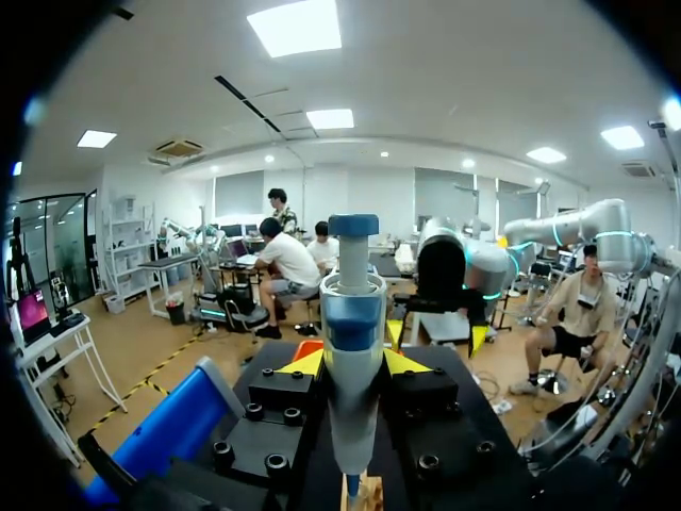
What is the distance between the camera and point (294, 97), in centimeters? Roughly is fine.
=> Looks like 196 cm.
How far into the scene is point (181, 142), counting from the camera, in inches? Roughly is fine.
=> The camera is 94 in from point (181, 142).
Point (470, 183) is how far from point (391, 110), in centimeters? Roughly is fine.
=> Somewhere around 377 cm.
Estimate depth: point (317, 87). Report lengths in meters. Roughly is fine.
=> Depth: 1.81 m.
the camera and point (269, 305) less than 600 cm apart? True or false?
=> True
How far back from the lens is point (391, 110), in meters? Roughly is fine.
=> Looks like 2.34 m.
